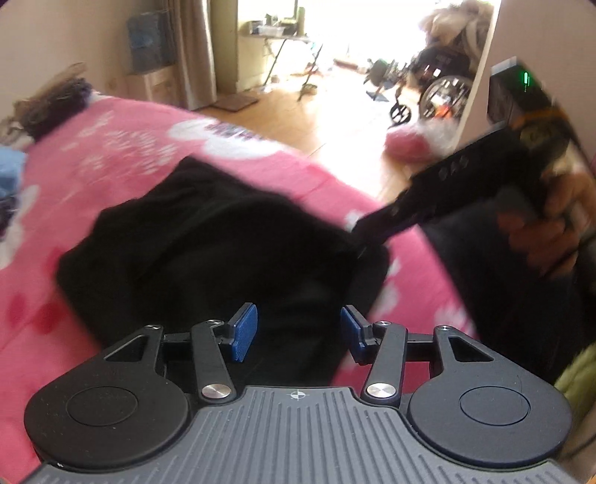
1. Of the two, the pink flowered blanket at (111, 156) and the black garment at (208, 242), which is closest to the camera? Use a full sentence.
The pink flowered blanket at (111, 156) and the black garment at (208, 242) differ in depth, and the closer of them is the black garment.
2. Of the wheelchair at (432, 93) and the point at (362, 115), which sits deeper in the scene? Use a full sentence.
Between the point at (362, 115) and the wheelchair at (432, 93), the one that lies farther from the camera is the point at (362, 115).
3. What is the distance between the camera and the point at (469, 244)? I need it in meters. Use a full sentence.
The point at (469, 244) sits 0.276 m from the camera.
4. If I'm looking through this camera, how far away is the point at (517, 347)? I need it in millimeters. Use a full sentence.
Measured from the camera, the point at (517, 347) is 199 mm away.
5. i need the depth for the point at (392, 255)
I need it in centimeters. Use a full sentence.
From where the picture was taken, the point at (392, 255) is about 28.8 cm away.
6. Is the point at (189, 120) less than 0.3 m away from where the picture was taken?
no
